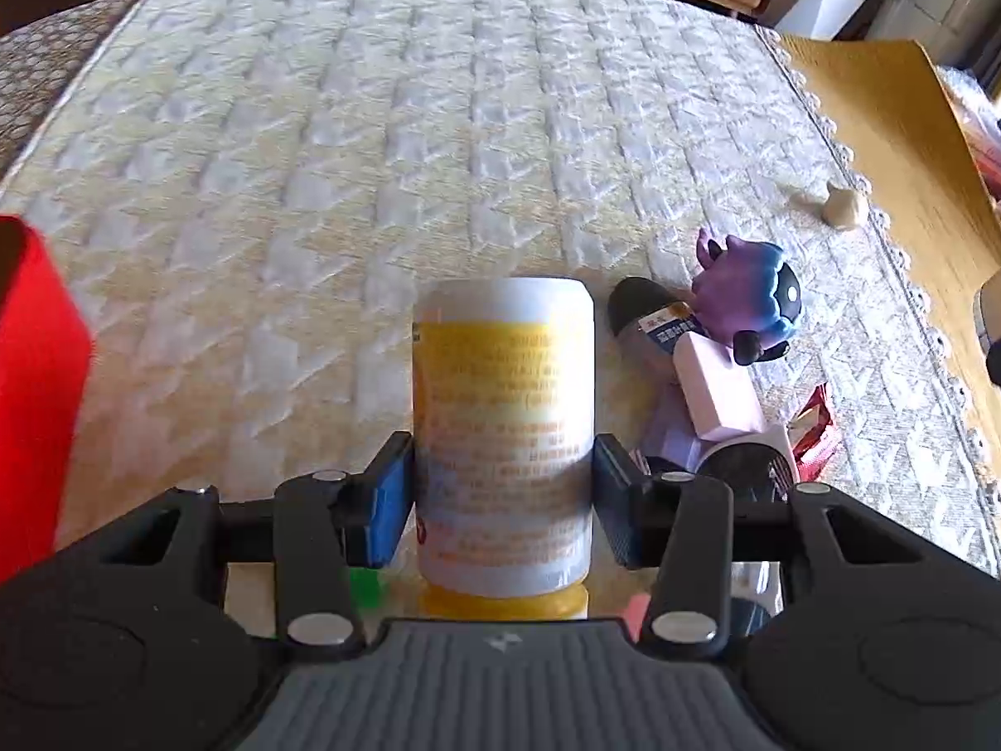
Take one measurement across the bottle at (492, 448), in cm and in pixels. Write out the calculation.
True size ≈ 3.8 cm
Endpoints: (416, 448), (591, 448)
Apparent size = 591 − 416 = 175 px
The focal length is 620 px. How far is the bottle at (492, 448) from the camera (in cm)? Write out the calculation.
Distance from the camera = focal length × true size / apparent size = 620 × 3.8 / 175 = 13.5 cm
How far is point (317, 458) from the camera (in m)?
0.20
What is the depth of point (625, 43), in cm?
42.9
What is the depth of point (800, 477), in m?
0.21
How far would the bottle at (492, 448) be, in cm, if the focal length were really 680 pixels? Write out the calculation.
Distance from the camera = focal length × true size / apparent size = 680 × 3.8 / 175 = 14.8 cm
